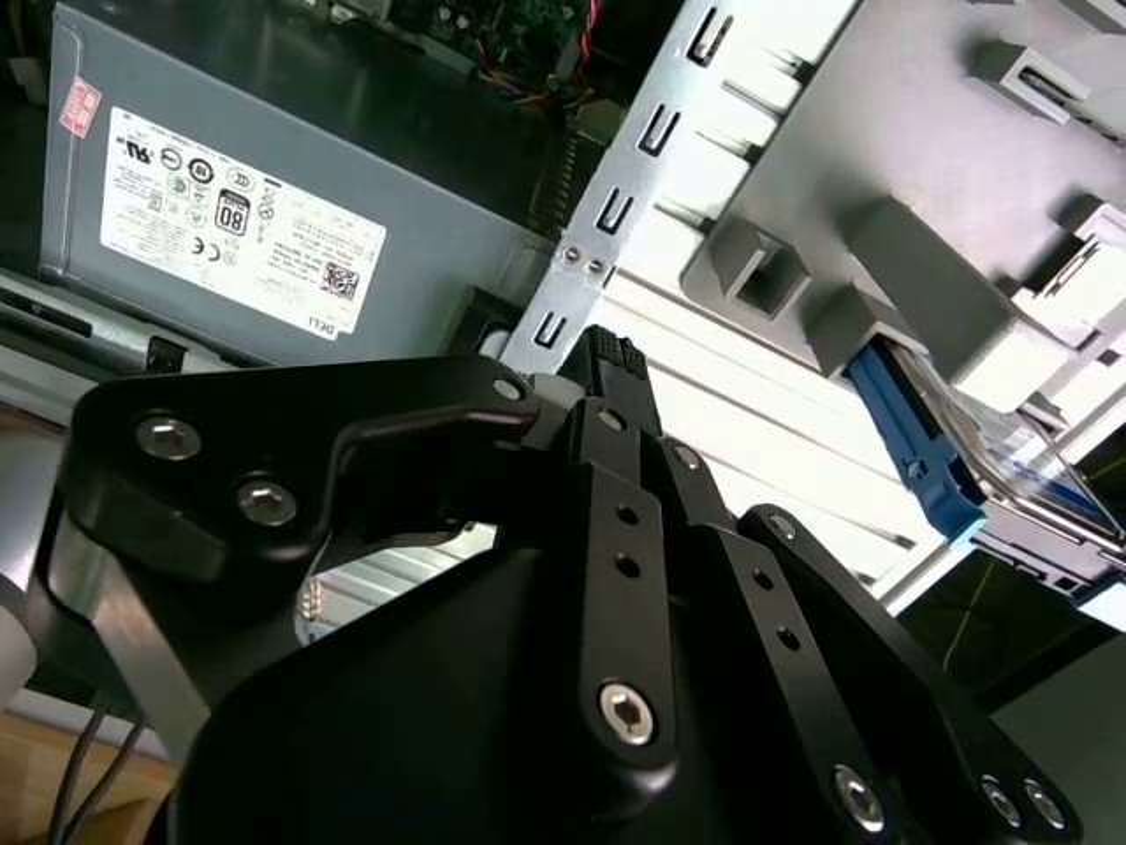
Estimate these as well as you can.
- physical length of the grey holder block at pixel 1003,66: 4 cm
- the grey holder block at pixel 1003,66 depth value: 28 cm
